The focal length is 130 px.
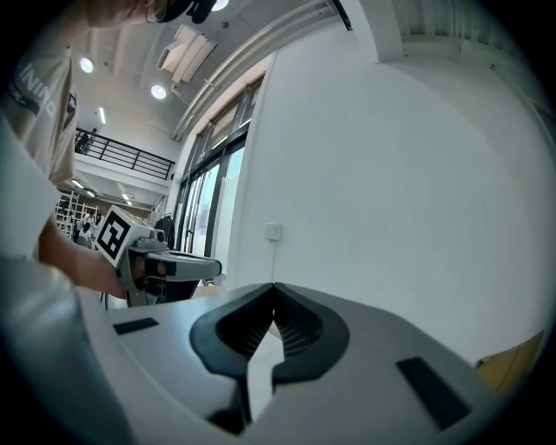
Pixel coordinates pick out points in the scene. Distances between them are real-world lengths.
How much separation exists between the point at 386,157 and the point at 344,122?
287 millimetres

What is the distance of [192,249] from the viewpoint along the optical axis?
2.046 meters

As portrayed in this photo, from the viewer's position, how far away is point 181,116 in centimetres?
323.0

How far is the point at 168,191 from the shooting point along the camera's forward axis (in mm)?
3665

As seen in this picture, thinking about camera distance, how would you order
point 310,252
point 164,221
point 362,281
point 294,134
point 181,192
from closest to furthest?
point 362,281 → point 310,252 → point 294,134 → point 164,221 → point 181,192

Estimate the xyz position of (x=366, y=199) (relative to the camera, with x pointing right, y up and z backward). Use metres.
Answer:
(0.331, 0.083, -0.438)

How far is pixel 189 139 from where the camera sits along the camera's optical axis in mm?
3518

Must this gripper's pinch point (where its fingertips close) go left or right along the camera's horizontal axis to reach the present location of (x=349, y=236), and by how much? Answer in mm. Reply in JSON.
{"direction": "right", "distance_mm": 275}

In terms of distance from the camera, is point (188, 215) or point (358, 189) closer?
point (358, 189)

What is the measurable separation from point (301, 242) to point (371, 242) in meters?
0.281

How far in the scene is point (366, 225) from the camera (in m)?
0.428

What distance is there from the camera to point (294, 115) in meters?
0.722

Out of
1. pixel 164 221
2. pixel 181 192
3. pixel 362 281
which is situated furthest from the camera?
pixel 181 192

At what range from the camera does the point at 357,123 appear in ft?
1.578

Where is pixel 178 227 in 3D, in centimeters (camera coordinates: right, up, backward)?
(-235.2, -14.0, -265.8)

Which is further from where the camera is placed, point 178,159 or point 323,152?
point 178,159

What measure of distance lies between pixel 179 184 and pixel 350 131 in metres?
4.505

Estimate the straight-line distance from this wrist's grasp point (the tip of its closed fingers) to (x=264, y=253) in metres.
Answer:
0.594

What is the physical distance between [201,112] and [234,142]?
300.5cm

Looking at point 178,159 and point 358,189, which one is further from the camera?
point 178,159

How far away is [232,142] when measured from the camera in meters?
1.699

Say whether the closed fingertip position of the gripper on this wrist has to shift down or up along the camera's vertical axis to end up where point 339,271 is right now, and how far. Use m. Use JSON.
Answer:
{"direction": "down", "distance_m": 0.139}

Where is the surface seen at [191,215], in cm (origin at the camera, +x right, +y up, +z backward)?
(-164.9, 10.2, -222.9)

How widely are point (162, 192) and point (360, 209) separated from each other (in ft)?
17.775

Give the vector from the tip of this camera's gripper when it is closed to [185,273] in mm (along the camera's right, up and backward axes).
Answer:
(-113, -14, -36)

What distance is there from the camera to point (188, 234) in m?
2.177

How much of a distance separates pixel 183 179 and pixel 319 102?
156.73 inches
